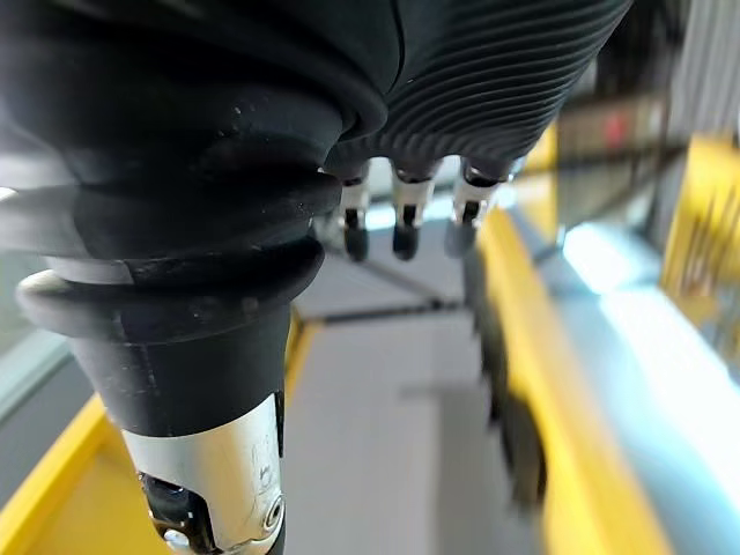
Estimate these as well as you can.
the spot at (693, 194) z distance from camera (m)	0.831
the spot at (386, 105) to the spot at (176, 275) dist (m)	0.055
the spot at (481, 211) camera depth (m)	0.159
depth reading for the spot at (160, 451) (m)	0.082
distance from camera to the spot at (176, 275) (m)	0.061
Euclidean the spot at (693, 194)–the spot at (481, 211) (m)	1.017
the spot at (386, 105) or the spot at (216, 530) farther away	spot at (216, 530)
